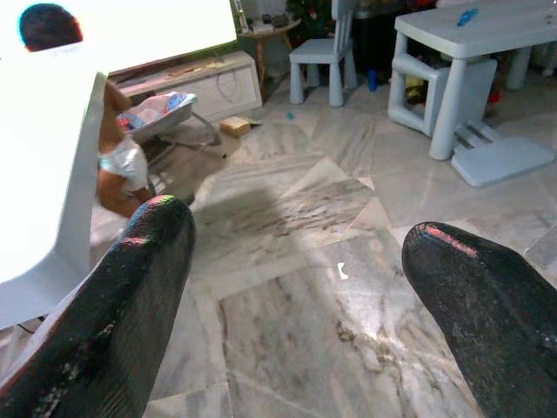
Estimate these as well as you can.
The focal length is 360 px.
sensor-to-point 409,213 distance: 1.237m
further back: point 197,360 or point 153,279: point 197,360
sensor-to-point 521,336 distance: 0.061m
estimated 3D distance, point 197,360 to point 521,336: 1.006m
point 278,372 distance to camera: 0.897m
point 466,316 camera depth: 0.077m
